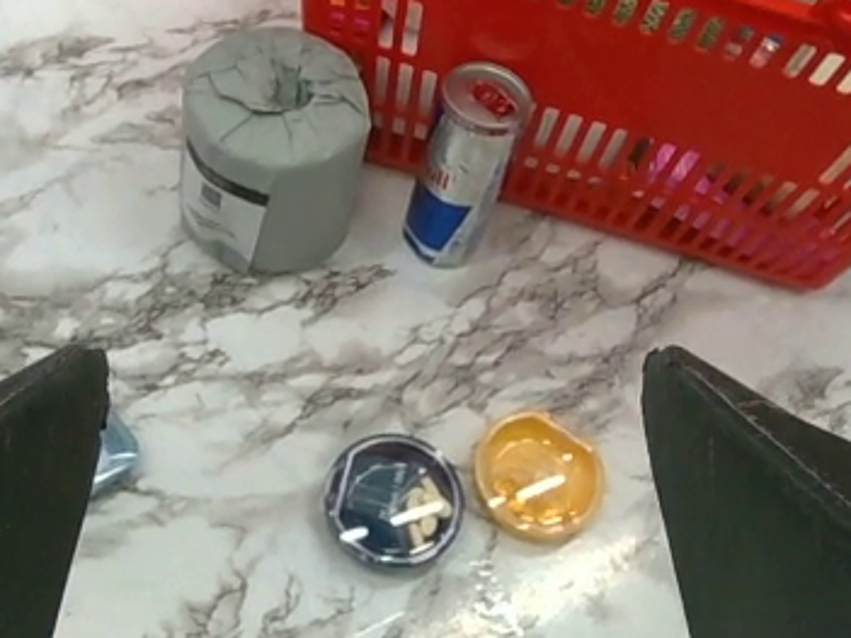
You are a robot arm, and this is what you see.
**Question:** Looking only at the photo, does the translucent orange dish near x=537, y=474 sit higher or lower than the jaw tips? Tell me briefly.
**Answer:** The translucent orange dish near x=537, y=474 is lower in the photo.

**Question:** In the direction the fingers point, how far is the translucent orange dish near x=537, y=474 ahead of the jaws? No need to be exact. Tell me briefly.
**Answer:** Close to 163 mm.

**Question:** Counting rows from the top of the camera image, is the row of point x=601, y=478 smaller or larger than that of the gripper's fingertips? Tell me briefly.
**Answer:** The row number is larger for point x=601, y=478.

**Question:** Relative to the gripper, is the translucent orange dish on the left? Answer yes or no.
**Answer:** No.

